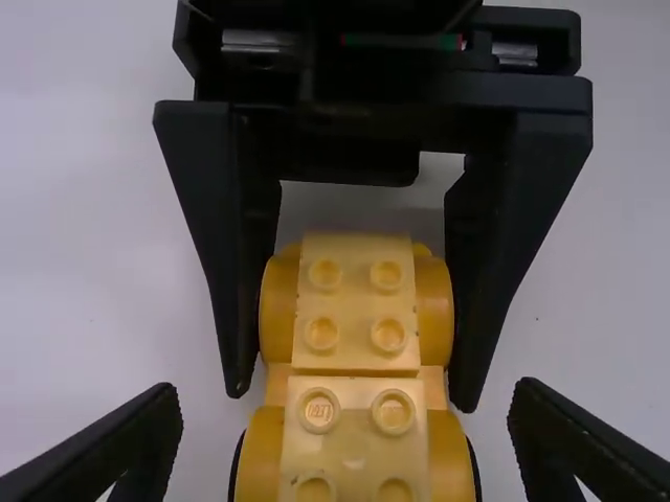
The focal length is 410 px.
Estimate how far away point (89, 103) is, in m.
0.207
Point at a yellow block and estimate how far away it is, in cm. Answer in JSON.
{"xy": [354, 429], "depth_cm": 9.3}
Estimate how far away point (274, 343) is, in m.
0.112
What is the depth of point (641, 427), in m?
0.128
